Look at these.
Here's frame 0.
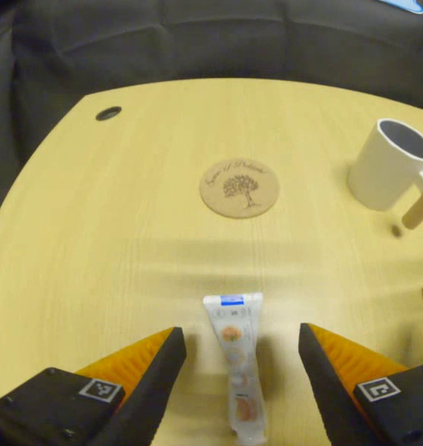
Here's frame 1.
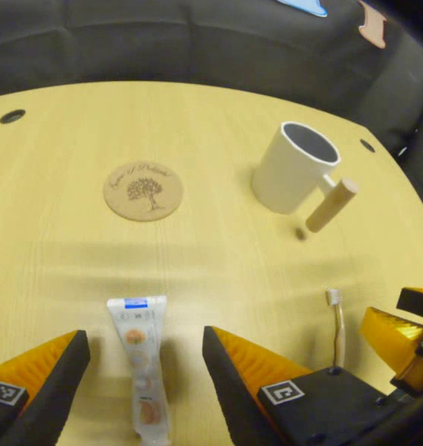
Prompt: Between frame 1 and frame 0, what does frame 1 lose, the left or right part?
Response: left

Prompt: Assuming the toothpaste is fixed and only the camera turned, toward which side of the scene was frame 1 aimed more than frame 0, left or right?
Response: right

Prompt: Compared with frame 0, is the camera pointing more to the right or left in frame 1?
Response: right

